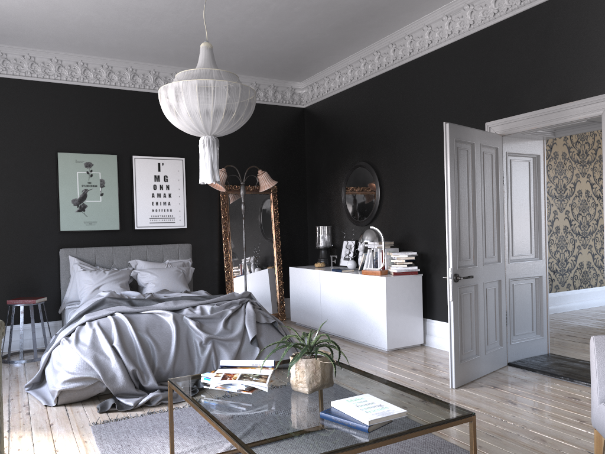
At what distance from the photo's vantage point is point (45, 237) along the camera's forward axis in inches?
275

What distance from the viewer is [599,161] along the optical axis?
908cm

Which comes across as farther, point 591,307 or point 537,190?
point 591,307

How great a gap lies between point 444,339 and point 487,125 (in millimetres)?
2472

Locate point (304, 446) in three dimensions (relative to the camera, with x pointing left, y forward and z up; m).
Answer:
(-0.01, 2.17, -0.86)

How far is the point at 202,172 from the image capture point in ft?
13.9

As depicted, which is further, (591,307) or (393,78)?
(591,307)

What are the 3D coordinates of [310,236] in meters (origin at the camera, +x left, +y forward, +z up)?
(-0.13, 8.86, 0.02)

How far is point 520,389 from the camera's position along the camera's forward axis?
15.1ft

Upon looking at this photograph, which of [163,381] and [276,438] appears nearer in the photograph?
[276,438]

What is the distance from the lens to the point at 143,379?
4658 mm

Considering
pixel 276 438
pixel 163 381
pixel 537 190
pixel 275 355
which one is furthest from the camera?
pixel 537 190

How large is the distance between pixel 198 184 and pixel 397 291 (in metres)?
3.57

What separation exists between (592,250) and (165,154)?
23.8 ft

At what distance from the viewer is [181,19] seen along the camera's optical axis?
19.7 ft

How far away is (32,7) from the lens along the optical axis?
220 inches

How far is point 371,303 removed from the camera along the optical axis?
6.31 metres

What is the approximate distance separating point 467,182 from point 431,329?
2.17m

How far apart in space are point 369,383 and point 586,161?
7.68 m

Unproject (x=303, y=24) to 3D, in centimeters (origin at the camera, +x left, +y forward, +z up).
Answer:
(-1, 626, 254)

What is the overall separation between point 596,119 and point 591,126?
57cm

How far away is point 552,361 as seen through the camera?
5.41 metres

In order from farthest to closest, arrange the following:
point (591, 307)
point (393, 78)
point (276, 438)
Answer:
point (591, 307)
point (393, 78)
point (276, 438)
